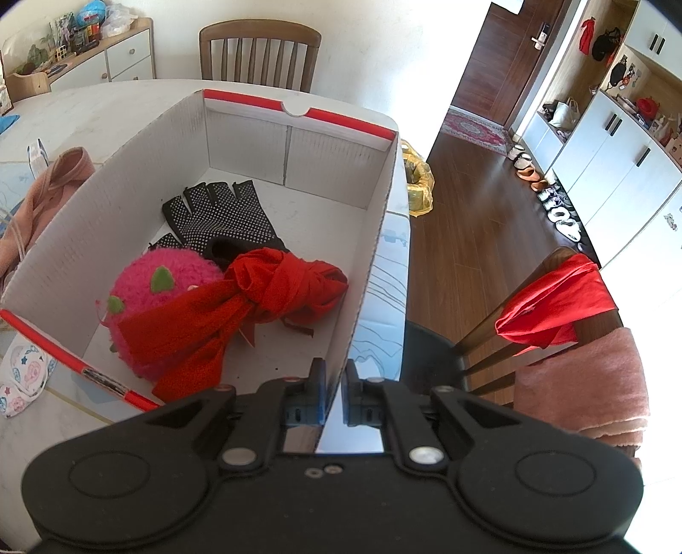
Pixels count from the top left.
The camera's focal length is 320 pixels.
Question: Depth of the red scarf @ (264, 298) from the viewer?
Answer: 190 millimetres

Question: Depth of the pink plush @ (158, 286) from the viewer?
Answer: 173 millimetres

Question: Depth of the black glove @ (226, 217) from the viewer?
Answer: 304 millimetres

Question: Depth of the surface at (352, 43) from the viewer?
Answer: 917 millimetres

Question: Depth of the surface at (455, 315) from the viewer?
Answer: 1232 millimetres

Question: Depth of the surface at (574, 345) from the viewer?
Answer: 370 millimetres

